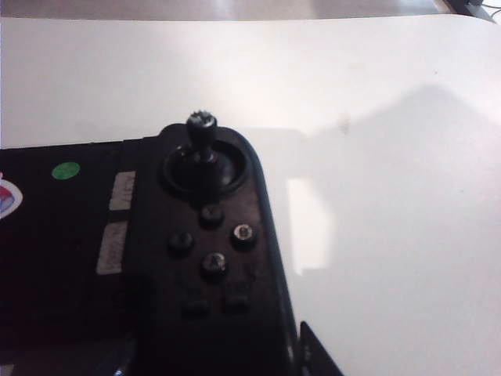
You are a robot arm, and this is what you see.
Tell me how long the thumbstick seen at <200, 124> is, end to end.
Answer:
1.7 centimetres
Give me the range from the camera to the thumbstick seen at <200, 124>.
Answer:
10.6 centimetres
